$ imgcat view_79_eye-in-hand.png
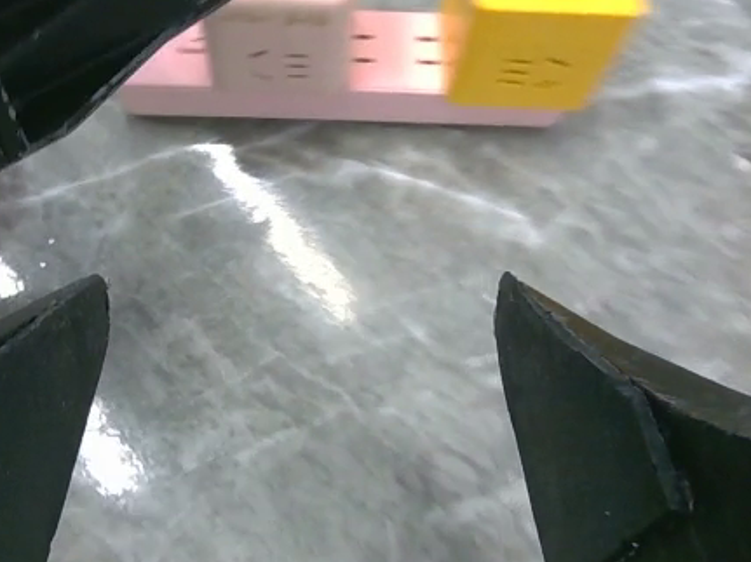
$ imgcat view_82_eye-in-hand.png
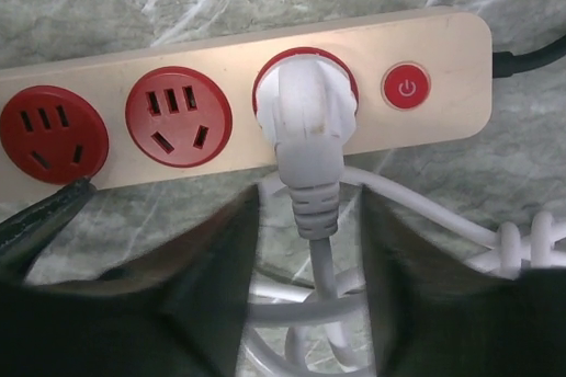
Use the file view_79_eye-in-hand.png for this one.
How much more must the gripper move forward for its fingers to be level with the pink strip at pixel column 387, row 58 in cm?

15.9

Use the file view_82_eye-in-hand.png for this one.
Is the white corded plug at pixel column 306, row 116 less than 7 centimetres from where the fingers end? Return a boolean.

True

